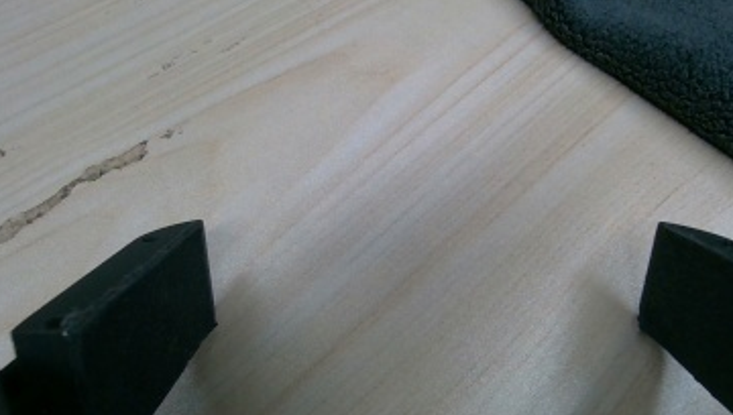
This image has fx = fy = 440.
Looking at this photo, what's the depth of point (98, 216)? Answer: roughly 0.11 meters
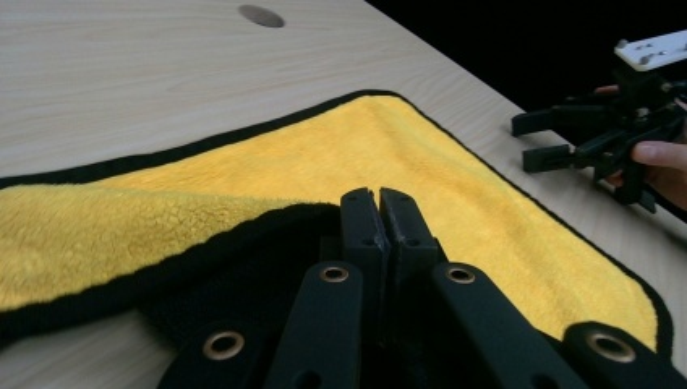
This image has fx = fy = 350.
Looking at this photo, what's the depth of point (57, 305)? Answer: roughly 0.11 meters
